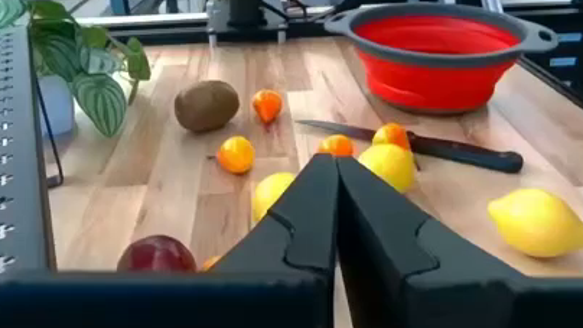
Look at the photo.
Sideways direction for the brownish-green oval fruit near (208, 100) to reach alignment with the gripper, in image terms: right.
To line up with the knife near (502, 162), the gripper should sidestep right.
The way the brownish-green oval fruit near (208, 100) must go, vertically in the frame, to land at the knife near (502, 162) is down.
